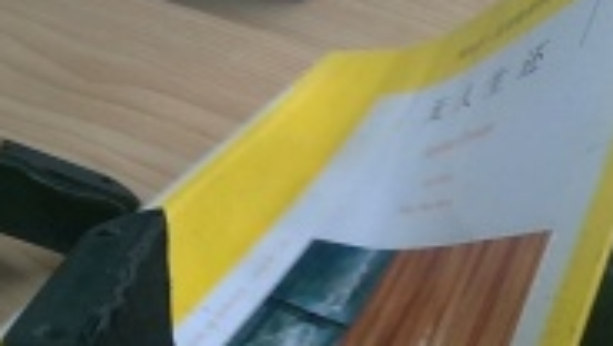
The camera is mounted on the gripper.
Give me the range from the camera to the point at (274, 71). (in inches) 10.2 in.
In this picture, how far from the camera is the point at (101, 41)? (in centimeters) 29.9 cm.
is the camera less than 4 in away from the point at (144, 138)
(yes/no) No.
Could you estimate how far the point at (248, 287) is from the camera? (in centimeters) 16.7 cm.
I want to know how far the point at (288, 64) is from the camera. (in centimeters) 25.9 cm.
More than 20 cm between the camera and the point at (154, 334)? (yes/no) No.
